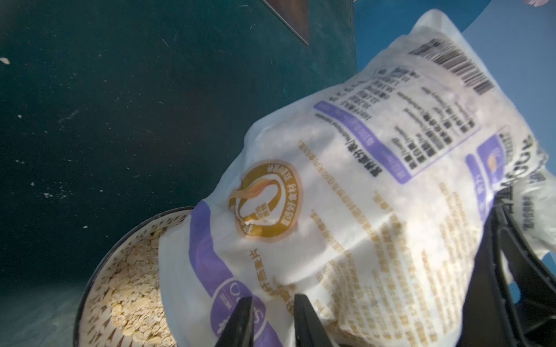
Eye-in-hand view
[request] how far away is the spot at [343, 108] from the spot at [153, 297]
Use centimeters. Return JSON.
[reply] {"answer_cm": 15.7}
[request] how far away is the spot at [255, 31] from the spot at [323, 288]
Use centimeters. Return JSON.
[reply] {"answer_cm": 29.1}
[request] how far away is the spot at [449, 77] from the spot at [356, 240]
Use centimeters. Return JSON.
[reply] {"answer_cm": 7.8}
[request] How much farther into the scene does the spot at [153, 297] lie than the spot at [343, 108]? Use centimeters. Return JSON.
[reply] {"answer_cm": 4.6}
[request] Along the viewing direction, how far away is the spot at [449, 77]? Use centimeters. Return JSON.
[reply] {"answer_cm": 8.4}
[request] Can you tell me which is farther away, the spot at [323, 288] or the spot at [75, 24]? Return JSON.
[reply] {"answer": "spot at [75, 24]"}
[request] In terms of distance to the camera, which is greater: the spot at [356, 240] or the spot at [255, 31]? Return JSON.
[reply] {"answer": "spot at [255, 31]"}
